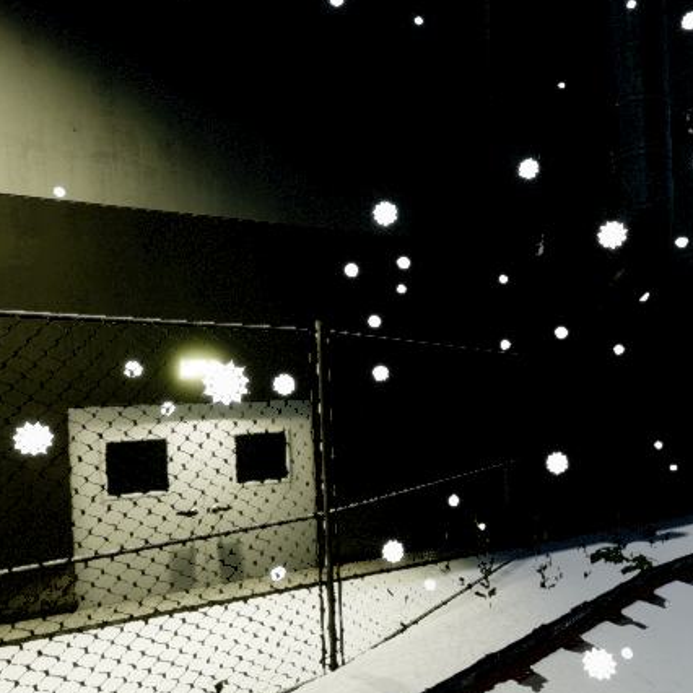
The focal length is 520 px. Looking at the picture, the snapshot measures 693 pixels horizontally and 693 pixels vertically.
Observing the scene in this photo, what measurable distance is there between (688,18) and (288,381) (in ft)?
18.8

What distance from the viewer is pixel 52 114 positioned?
7162mm

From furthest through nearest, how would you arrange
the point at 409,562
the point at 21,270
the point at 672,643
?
the point at 409,562
the point at 21,270
the point at 672,643

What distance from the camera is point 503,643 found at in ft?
13.7

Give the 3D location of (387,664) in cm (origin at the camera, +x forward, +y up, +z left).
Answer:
(421, -276, -37)

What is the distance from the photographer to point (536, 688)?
3484mm

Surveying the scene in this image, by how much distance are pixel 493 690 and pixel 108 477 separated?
17.5 ft

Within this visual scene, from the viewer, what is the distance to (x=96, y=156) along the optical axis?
23.8 feet

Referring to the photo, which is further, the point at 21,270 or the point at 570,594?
the point at 21,270

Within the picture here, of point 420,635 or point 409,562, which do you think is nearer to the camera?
point 420,635

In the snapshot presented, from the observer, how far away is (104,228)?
7160mm

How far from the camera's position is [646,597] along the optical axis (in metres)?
4.78

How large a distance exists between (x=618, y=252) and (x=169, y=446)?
7.24 m

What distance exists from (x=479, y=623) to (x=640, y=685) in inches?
63.2

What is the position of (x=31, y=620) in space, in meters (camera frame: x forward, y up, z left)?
(6.30, -3.26, 3.65)

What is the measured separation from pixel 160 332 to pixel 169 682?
415 centimetres

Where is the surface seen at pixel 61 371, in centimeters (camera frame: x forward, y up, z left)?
(679, -37, 338)

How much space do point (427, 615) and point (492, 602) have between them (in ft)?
2.43

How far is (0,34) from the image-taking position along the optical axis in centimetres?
711

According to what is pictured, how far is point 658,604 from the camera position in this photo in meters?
4.67

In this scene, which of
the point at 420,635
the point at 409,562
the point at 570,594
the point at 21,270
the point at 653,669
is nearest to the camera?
the point at 653,669

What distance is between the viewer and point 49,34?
7275 millimetres
